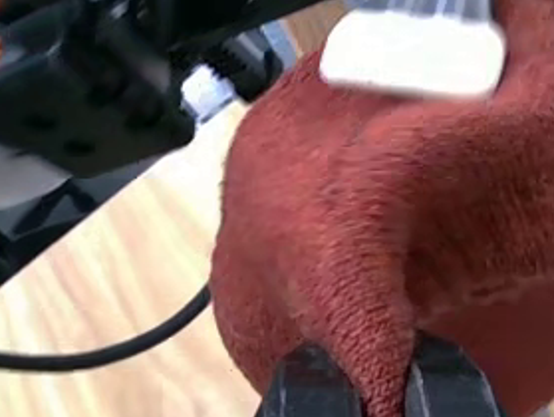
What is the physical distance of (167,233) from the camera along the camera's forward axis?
0.53 meters

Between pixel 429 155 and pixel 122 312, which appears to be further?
pixel 122 312

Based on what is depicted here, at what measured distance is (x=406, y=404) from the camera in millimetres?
75

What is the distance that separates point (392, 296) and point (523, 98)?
31mm

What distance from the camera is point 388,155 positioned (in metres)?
0.09

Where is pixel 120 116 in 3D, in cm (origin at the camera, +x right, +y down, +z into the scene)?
(-2.8, -1.6, 14.0)

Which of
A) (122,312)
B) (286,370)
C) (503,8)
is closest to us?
(286,370)

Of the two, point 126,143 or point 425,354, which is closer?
point 425,354

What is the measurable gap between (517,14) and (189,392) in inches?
13.47

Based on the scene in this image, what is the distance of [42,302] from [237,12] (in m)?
0.45

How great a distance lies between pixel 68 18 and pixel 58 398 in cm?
37.6

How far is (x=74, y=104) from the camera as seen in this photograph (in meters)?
0.14

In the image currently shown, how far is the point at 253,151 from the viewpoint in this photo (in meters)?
0.11

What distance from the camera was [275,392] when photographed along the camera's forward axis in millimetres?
74

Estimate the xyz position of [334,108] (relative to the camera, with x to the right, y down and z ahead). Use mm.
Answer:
(8, -14, 108)

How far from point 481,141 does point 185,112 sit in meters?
0.08

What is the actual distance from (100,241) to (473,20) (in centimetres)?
49.5

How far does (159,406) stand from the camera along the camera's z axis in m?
0.42

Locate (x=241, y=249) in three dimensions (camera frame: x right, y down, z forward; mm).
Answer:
(-5, 6, 109)

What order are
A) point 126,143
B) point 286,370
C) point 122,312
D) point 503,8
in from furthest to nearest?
point 122,312
point 126,143
point 503,8
point 286,370

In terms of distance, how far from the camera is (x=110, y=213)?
0.59m

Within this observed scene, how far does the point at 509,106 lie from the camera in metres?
0.09
